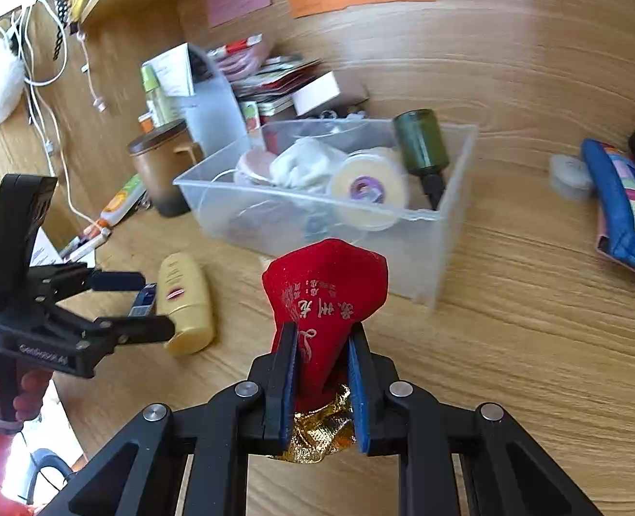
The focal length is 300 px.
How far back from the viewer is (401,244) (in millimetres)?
166

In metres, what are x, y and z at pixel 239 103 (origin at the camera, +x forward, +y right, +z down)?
(0.349, -0.103, -0.204)

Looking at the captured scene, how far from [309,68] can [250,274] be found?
1.019 ft

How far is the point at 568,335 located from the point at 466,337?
7.8 cm

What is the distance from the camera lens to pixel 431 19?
251mm

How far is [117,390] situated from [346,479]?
0.181 meters

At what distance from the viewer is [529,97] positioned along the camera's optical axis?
24.8 centimetres

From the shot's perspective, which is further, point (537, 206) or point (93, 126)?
point (93, 126)

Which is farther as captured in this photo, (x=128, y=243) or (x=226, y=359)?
(x=128, y=243)

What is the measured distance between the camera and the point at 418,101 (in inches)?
13.25

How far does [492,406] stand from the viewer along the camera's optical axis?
0.063 m

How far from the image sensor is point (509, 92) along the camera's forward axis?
10.22 inches

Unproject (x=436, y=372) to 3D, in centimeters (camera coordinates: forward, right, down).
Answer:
(15.5, 6.9, 6.7)

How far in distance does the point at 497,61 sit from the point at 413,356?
1.097 feet

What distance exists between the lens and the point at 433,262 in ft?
0.524

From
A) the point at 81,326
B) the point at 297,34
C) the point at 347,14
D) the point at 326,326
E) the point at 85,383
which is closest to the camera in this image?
the point at 326,326

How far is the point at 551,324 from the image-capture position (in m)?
0.153
